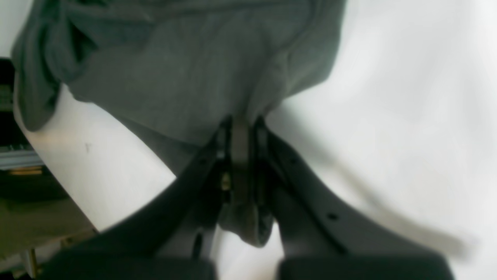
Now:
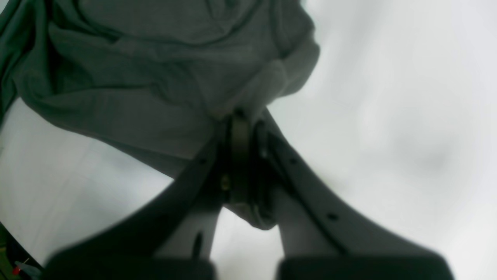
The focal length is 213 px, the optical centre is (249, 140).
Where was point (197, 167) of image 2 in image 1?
on the gripper
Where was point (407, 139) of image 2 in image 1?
out of view
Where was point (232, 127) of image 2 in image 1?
on the gripper
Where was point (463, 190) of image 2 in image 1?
out of view
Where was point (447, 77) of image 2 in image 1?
out of view
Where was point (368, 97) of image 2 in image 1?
out of view
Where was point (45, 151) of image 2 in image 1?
[126, 146]
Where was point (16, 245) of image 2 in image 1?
hidden
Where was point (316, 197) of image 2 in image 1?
on the gripper
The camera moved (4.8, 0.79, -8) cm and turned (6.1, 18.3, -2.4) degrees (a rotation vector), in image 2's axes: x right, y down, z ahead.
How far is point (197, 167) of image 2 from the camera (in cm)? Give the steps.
Same point in image 1: it moves with the camera, so can't triangulate
Estimated depth ≈ 8.1 cm
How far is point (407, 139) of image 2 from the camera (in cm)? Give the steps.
Same point in image 1: out of view, so can't triangulate
Estimated depth ≈ 16.4 cm
